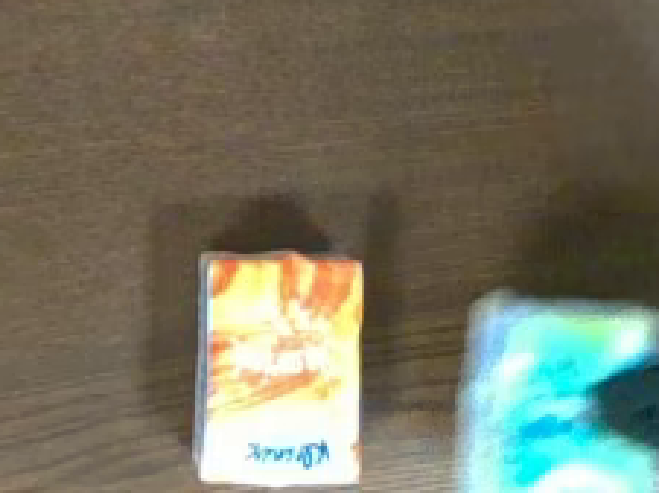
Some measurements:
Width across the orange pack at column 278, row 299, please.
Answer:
5.1 cm
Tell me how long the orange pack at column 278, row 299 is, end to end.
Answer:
7.5 cm
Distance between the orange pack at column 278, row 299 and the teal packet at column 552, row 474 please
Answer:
10.7 cm
